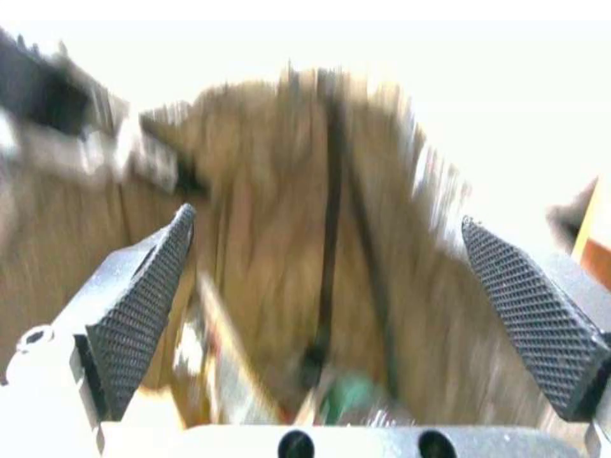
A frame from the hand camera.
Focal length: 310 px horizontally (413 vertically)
Q1. what depth is the spot at <140, 331> at
Measure in centimetres. Digits only.
A1. 8.3

Q2. Determine the distance from the spot at <558, 324> to the spot at <515, 149>. Measure in centimetres. Digits only.
A2. 38.1

Q3. Which is at less depth: the spot at <567, 315> or the spot at <442, 39>?
A3. spot at <567, 315>

Q4. Along the viewing direction, how far away is the spot at <581, 308>, in centimetres? Digits only.
A4. 7.0

Q5. the depth at the spot at <515, 149>, in centimetres? Digits only.
A5. 38.4

